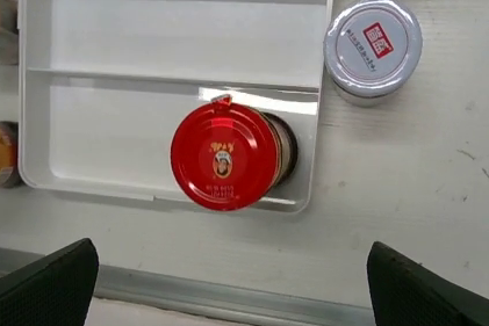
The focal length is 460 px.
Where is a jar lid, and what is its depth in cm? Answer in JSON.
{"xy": [224, 149], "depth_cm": 26.9}
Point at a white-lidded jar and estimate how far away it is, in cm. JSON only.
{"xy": [374, 38], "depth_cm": 28.6}
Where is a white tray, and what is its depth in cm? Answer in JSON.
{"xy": [152, 15], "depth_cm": 40.7}
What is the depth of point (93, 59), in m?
0.43
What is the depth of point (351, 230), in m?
0.40
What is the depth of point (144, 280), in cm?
44.9
